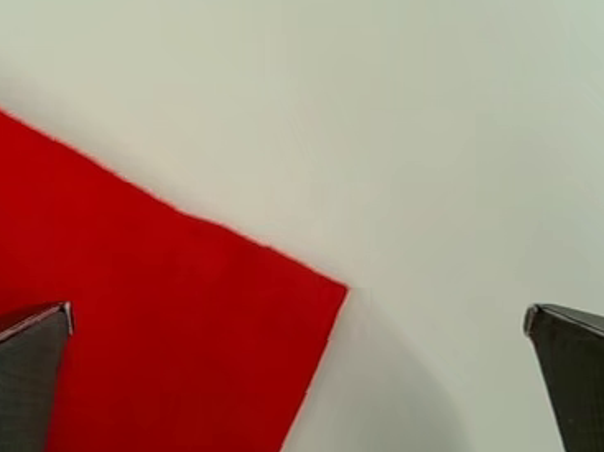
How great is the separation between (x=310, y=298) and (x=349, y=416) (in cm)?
2.4

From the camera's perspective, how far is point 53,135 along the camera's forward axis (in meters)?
0.134

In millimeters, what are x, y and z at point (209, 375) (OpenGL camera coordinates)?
(-17, -27, -117)

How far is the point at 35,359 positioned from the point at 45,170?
58 millimetres

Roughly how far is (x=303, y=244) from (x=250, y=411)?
0.122 feet

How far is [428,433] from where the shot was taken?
0.123 metres

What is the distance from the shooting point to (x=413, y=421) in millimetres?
123

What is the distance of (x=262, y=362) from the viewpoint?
0.121 metres

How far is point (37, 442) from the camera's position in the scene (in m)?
0.081

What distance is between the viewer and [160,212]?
0.129 m

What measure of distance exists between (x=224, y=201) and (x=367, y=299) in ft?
0.119

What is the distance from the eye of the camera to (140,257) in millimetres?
123

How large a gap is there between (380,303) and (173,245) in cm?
4.4

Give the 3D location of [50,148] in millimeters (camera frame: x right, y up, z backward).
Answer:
(-52, 16, -131)

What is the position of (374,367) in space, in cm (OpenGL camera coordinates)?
(1.4, -2.8, -12.7)

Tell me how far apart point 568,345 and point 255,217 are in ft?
0.222

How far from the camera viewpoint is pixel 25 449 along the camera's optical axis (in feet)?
0.253

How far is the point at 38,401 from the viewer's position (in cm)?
8.2
